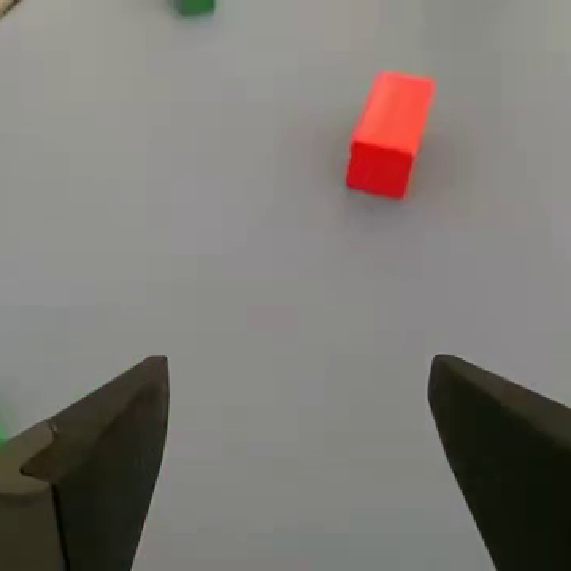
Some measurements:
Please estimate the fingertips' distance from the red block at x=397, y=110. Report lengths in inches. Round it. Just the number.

7

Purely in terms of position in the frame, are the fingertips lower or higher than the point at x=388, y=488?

higher

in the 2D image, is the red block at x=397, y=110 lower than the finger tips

no

